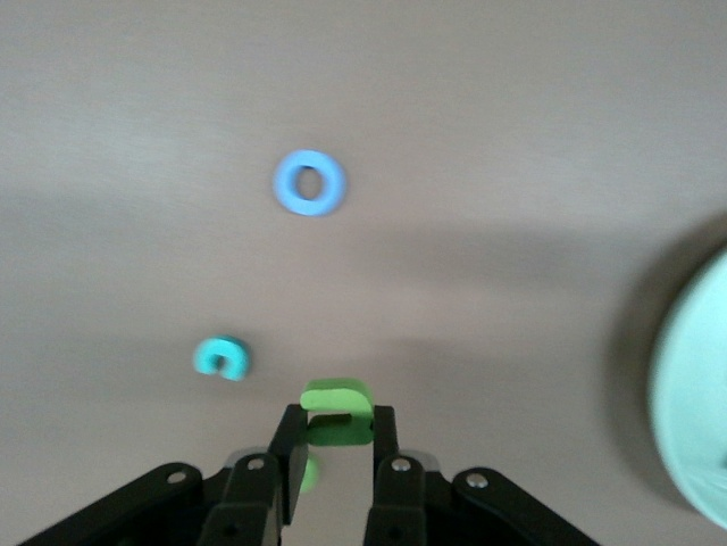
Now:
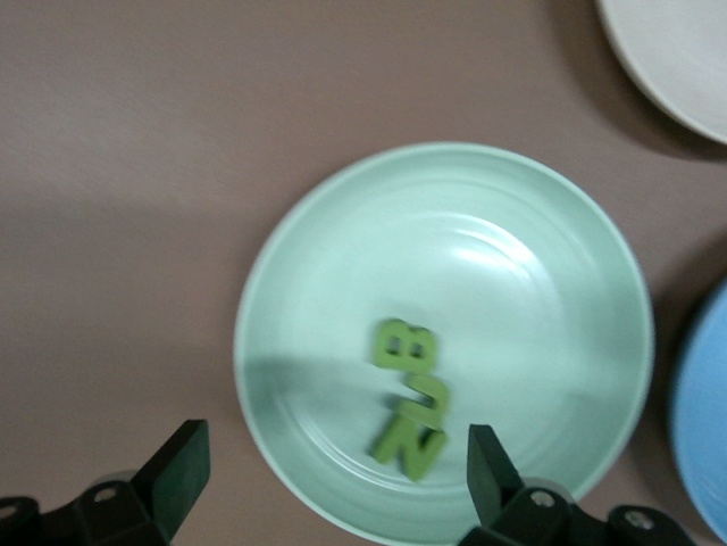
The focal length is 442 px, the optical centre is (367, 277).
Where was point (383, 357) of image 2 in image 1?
out of view
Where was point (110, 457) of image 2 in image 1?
[541, 499]
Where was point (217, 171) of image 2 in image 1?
[648, 242]
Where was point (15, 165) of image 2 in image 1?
[471, 255]
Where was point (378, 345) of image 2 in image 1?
out of view
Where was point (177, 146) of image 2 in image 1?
[614, 223]
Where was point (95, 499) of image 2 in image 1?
on the gripper
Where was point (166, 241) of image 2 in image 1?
[600, 309]
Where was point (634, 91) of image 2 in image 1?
out of view
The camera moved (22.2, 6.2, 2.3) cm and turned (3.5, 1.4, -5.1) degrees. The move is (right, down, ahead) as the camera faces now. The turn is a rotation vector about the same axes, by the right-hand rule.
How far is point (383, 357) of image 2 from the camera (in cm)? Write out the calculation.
In image 1: out of view, so can't triangulate
Estimated depth ≈ 22.2 cm
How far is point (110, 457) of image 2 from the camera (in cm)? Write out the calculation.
In image 1: (541, 499)
Lens distortion: small
Without the rotation = (541, 499) rotated by (-3.5, -1.4, 5.1) degrees = (512, 546)
Parallax in x = 512 − 110 = 402 px
Pixels from centre = 512 − 367 = 145 px
Depth = (focal length × move right − pixels from centre × move ahead) / parallax = (442 × 22.2 − 145 × 2.3) / 402 = (9812.4 − 333.5) / 402 = 9478.9 / 402 = 23.6 cm
